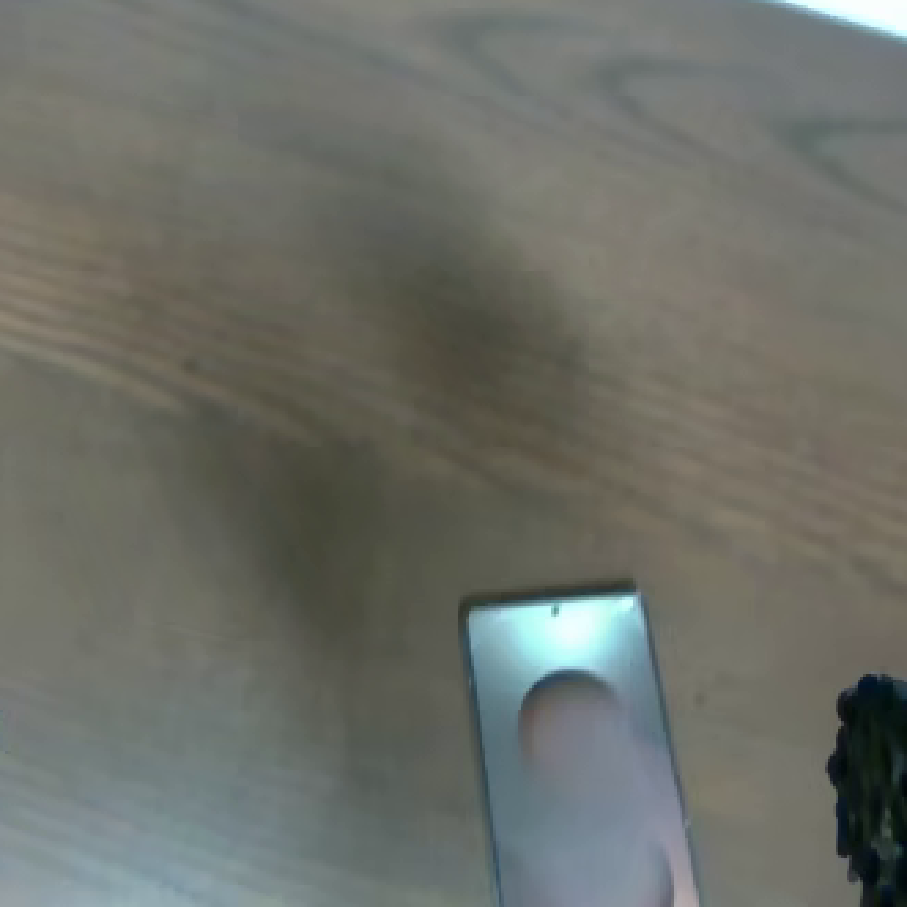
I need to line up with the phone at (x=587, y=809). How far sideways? 6.3 centimetres to the right
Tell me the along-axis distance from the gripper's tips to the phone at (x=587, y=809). 16.4 centimetres
